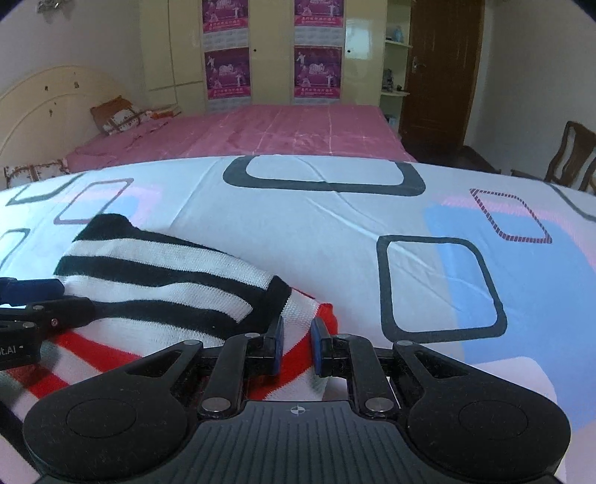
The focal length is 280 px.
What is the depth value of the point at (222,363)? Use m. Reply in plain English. The distance from the camera to the point at (222,363) is 0.073 meters.
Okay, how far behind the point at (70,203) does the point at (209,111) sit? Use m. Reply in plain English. Along the optical axis, the point at (209,111) is offset behind the point at (70,203) by 1.816 meters.
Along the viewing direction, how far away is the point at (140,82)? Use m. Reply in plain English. The point at (140,82) lies at roughly 1.776 meters from the camera.
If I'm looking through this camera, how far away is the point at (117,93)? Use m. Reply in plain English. Along the camera's viewing axis, the point at (117,93) is 1.507 meters out.
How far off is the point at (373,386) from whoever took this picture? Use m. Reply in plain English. The depth of the point at (373,386) is 0.064 meters.
